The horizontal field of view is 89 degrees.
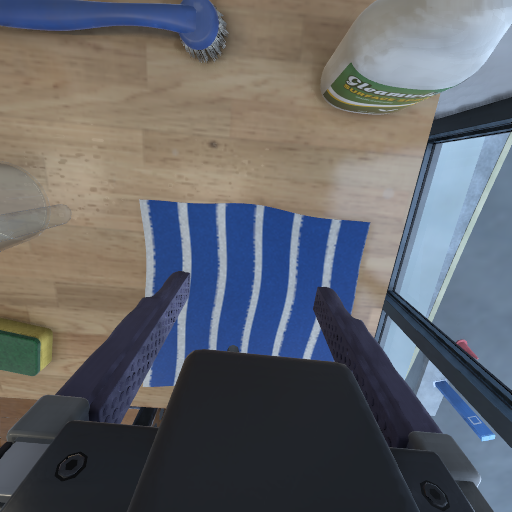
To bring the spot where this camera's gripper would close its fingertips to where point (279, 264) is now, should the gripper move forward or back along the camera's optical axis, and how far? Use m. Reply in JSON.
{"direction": "forward", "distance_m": 0.192}

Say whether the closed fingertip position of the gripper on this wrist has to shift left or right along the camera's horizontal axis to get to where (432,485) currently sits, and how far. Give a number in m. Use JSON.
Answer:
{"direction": "right", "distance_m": 0.036}

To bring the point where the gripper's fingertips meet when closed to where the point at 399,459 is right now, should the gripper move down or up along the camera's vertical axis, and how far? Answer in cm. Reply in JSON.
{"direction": "down", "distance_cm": 2.0}

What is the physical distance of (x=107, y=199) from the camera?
33.3 centimetres

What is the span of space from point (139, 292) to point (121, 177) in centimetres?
15.9

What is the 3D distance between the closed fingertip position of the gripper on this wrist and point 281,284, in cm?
20.6

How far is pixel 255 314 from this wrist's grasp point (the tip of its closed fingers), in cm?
22.5

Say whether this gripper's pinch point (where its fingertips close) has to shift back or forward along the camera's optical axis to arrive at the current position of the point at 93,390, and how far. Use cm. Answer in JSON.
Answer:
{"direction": "back", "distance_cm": 9.4}

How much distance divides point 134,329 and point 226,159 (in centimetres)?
26.3

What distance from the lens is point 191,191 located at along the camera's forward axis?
0.330m

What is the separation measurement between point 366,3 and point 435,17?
0.180 m

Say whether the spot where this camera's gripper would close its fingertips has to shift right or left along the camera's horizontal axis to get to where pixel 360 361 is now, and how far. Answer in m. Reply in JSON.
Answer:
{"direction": "right", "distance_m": 0.042}

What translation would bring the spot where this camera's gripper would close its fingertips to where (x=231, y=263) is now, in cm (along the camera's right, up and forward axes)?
(-3.2, 1.2, 19.2)

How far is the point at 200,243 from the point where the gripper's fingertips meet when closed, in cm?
20.1

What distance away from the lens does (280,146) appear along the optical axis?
1.029 feet

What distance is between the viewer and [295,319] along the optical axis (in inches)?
15.21

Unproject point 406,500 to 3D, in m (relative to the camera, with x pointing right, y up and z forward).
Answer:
(0.017, -0.027, 0.028)

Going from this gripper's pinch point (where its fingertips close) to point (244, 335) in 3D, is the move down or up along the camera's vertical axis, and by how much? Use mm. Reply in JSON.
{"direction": "down", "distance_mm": 99}

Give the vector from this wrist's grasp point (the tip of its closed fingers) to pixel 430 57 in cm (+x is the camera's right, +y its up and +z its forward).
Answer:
(11.9, 15.6, 0.6)

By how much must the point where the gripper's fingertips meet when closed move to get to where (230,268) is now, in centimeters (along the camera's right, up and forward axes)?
(-3.4, 0.5, 19.4)
